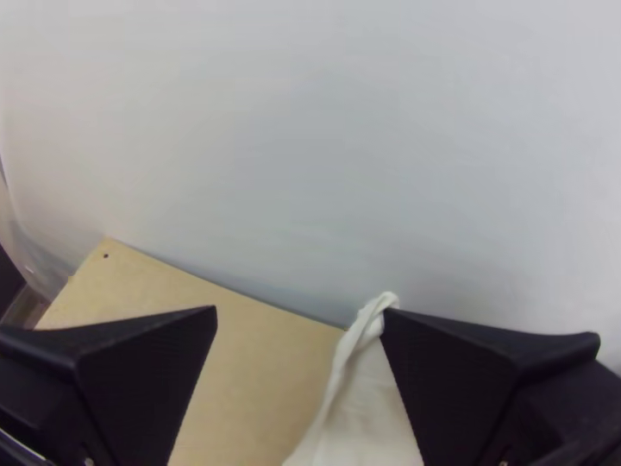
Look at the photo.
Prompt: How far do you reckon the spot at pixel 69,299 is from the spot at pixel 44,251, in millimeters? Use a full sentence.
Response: The real-world distance between the spot at pixel 69,299 and the spot at pixel 44,251 is approximately 352 millimeters.

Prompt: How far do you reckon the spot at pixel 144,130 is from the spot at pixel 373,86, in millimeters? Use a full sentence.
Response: The real-world distance between the spot at pixel 144,130 and the spot at pixel 373,86 is approximately 188 millimeters.

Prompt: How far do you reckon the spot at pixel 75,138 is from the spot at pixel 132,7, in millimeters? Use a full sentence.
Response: The real-world distance between the spot at pixel 75,138 and the spot at pixel 132,7 is approximately 171 millimeters.

